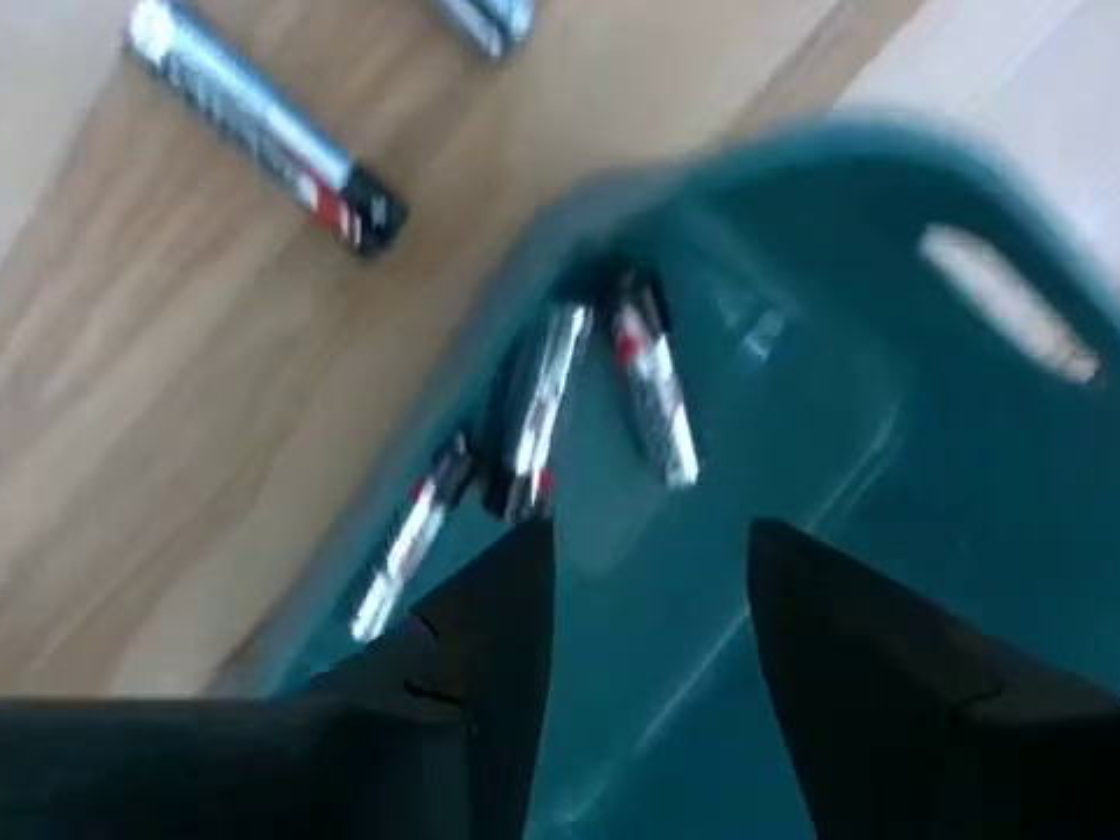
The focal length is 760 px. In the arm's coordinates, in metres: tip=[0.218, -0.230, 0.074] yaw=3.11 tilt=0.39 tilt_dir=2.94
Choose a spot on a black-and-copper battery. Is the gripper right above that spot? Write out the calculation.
Black-and-copper battery: pixel (542, 362)
Where the gripper would land: (507, 398)
Error right in the picture: about 0.008 m
Error up in the picture: about 0.008 m
Picture right, in the arm's axes = (cos(yaw), sin(yaw)) = (cos(3.11), sin(3.11)) = (-1.000, 0.032)
Picture up, in the arm's axes = (-sin(yaw), cos(yaw)) = (-0.032, -1.000)
Move = error right * picture right + error up * picture up = 0.008 * (-1.000, 0.032) + 0.008 * (-0.032, -1.000) = (-0.008, -0.008) m
Target = tip + move = (0.218, -0.230) + (-0.008, -0.008) = (0.210, -0.238) m
Length of the move = sqrt((-0.008)^2 + (-0.008)^2) = 0.011 m
Lined up (within 0.02 m)? 0.011 < 0.02, so yes
